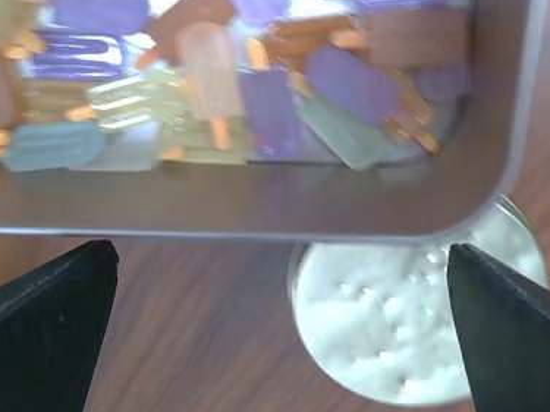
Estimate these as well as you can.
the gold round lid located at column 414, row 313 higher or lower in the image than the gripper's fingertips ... Lower.
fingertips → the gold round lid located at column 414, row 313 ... 6.0 cm.
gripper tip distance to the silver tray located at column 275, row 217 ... 1.3 cm.
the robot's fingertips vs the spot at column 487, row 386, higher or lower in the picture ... Higher.
